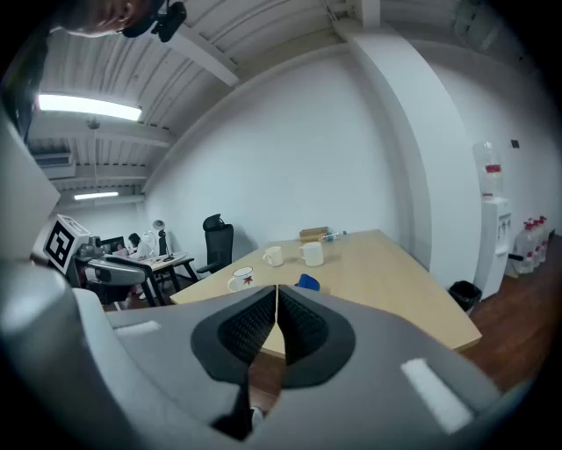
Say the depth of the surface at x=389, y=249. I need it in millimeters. 522 millimetres
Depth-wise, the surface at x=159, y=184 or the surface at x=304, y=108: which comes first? the surface at x=304, y=108
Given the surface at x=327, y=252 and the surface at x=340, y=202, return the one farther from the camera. the surface at x=340, y=202
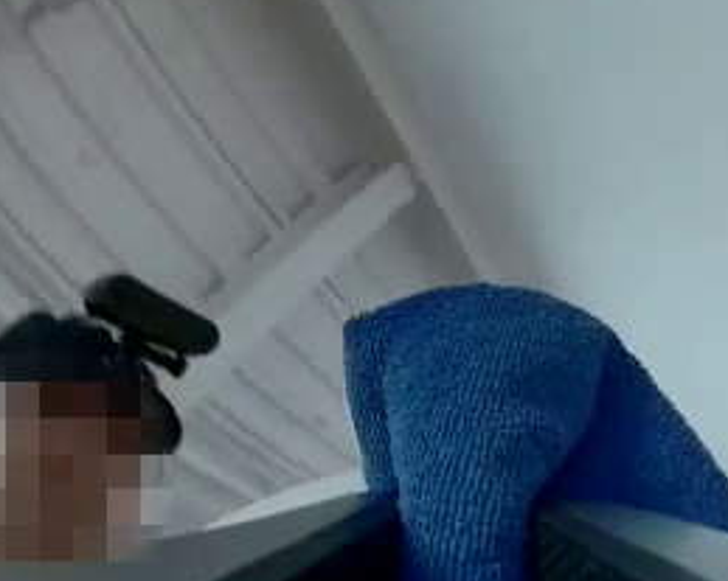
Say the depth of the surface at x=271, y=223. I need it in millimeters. 1813 millimetres
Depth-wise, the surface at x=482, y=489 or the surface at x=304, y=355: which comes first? the surface at x=482, y=489
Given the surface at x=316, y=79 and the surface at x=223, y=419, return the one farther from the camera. the surface at x=223, y=419
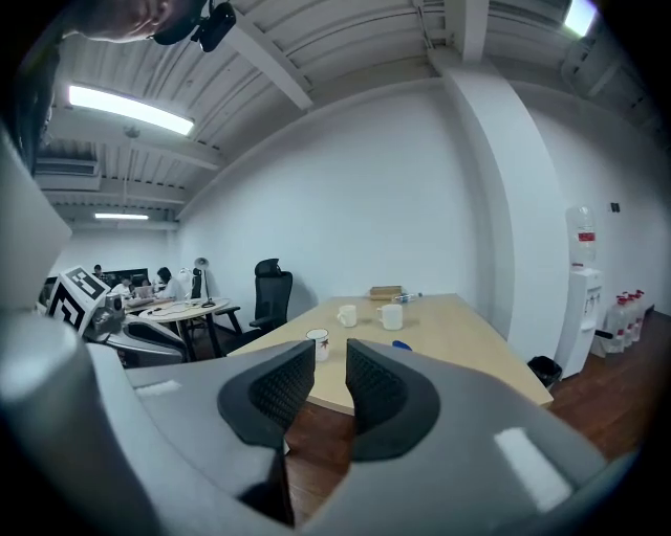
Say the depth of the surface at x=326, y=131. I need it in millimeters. 1252 millimetres
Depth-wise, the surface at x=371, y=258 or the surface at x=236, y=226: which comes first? the surface at x=371, y=258
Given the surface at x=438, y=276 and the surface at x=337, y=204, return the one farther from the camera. the surface at x=337, y=204
